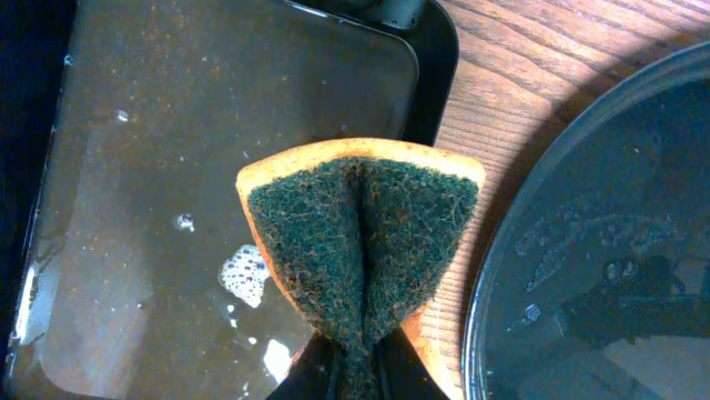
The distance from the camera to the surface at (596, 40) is 21.1 cm.
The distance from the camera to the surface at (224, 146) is 18.9 cm.
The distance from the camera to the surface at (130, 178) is 18.5 cm.
